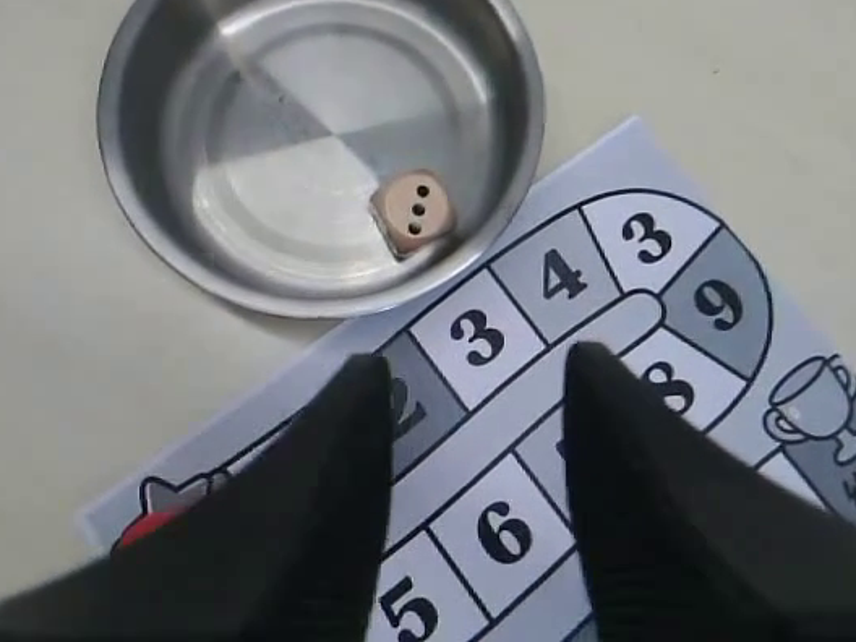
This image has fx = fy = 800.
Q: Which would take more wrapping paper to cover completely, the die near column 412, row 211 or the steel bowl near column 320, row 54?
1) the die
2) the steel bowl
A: 2)
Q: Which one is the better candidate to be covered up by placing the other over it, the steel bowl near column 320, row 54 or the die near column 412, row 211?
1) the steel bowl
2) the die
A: 2)
